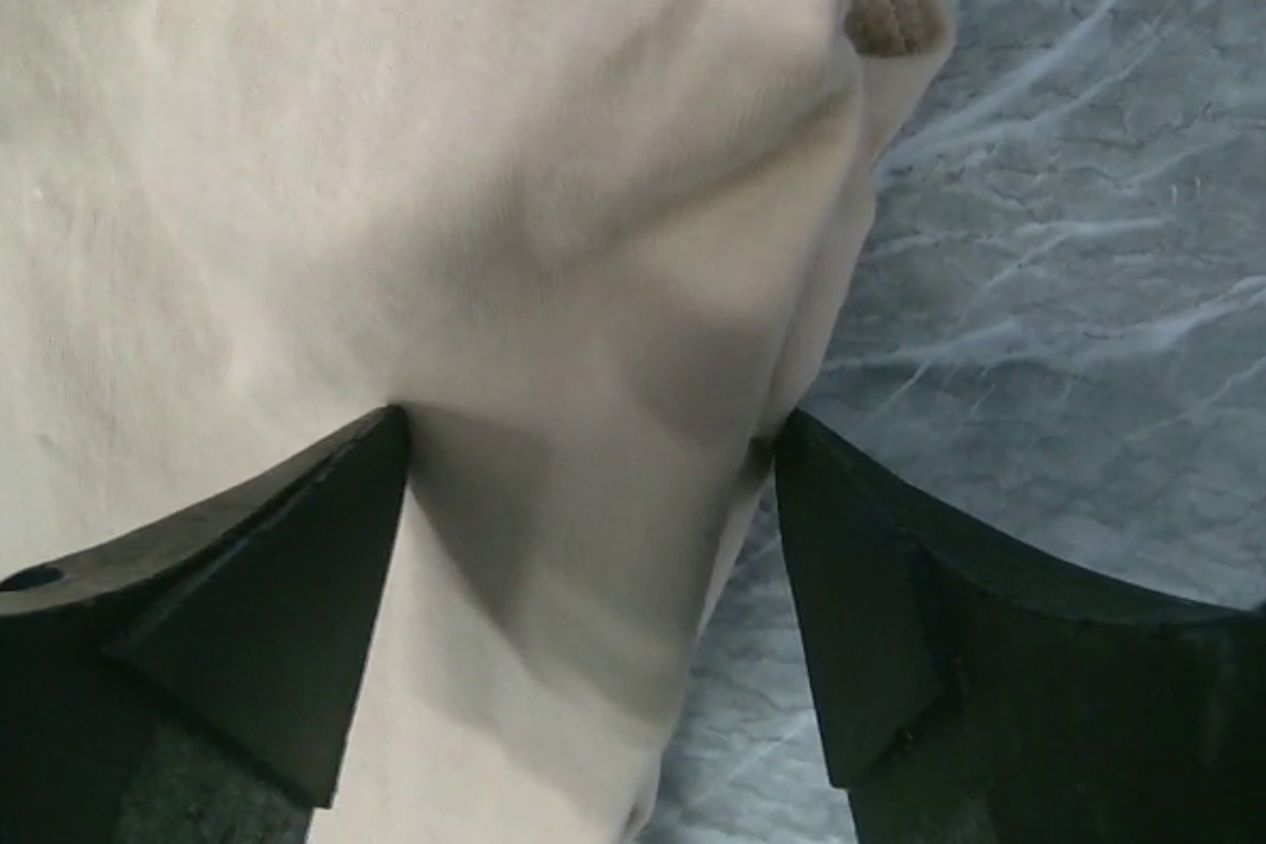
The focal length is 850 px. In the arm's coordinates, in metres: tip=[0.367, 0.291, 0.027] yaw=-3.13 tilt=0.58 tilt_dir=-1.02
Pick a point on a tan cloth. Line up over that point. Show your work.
Tan cloth: pixel (483, 121)
Going straight down, the gripper lands at: (586, 430)
Gap right in the picture ≈ -0.010 m
Gap up in the picture ≈ 0.055 m
Picture right, in the arm's axes = (cos(yaw), sin(yaw)) = (cos(-3.13), sin(-3.13)) = (-1.000, -0.012)
Picture up, in the arm's axes = (-sin(yaw), cos(yaw)) = (0.012, -1.000)
Move = gap right × picture right + gap up × picture up = -0.010 × (-1.000, -0.012) + 0.055 × (0.012, -1.000) = (0.011, -0.055) m
Target = tip + move = (0.367, 0.291) + (0.011, -0.055) = (0.378, 0.236) m
Length of the move = √(0.011² + (-0.055)²) = 0.056 m
Lined up to begin with (within 0.02 m)? 0.056 ≥ 0.02, so no
